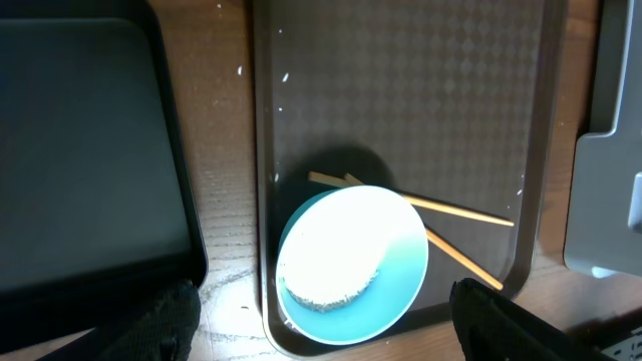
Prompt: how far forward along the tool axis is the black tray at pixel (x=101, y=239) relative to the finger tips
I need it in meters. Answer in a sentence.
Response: The forward offset of the black tray at pixel (x=101, y=239) from the gripper's fingertips along the gripper's axis is 0.105 meters.

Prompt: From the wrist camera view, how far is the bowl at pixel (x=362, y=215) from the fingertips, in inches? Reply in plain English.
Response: Straight-line range from the fingertips to the bowl at pixel (x=362, y=215): 7.1 inches.

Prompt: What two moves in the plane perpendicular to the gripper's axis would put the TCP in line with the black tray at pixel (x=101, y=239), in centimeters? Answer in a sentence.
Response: The alignment correction needed for the black tray at pixel (x=101, y=239) in gripper coordinates is 14.8 centimeters to the left and 5.7 centimeters down.

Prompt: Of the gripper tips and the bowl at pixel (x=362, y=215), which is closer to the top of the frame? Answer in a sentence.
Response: The bowl at pixel (x=362, y=215) is nearer the top of the frame than the gripper tips.

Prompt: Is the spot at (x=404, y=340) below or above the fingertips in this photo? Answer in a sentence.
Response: In the photo, the spot at (x=404, y=340) is below the fingertips.

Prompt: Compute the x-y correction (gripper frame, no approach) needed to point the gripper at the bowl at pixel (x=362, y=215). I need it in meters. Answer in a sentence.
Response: In the gripper's frame, pointing the fingers straight at the bowl at pixel (x=362, y=215) calls for a shift of 0.033 meters to the right and 0.073 meters down.

